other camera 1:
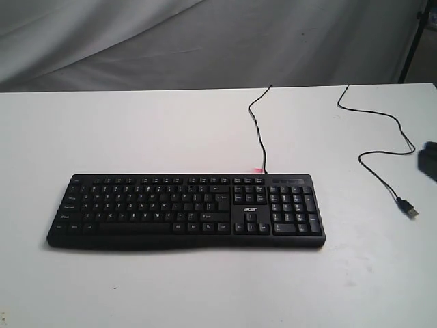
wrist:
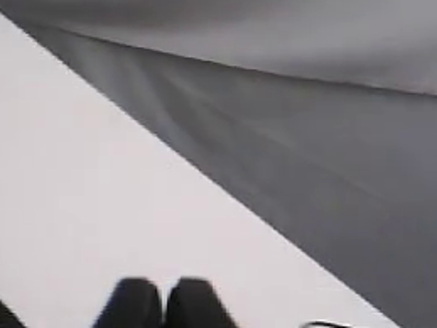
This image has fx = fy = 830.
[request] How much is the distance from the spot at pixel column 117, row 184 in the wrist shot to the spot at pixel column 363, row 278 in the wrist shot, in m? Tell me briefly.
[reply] 0.67 metres
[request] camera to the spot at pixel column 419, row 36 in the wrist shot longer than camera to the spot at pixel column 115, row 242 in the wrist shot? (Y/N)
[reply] Y.
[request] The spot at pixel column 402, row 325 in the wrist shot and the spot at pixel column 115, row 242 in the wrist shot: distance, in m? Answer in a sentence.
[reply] That's roughly 0.75 metres.
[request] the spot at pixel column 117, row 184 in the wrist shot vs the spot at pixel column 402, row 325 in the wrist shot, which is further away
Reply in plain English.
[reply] Farther: the spot at pixel column 402, row 325 in the wrist shot
